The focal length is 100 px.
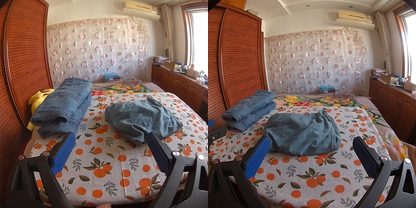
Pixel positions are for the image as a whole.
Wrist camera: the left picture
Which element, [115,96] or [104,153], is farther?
[115,96]

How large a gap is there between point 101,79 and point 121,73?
1.524ft

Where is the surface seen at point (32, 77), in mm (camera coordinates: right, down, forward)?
(-718, -265, 774)

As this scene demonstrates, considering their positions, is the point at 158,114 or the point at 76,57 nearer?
the point at 158,114

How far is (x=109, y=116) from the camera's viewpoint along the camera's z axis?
0.32 metres

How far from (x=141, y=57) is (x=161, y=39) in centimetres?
82.8

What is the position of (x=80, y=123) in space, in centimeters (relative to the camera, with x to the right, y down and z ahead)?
(-8.3, 6.6, 33.4)

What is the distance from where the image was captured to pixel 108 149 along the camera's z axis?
0.24 m

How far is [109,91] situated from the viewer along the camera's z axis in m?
1.26

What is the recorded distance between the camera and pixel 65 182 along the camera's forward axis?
159 mm

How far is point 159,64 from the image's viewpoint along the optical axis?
1.84 metres

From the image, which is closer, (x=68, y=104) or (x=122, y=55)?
(x=68, y=104)

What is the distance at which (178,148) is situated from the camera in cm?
20.7

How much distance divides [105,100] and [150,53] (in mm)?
2189

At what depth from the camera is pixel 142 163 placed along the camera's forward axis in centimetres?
19.5

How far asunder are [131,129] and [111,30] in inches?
87.09

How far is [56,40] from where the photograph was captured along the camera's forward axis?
5.539 feet
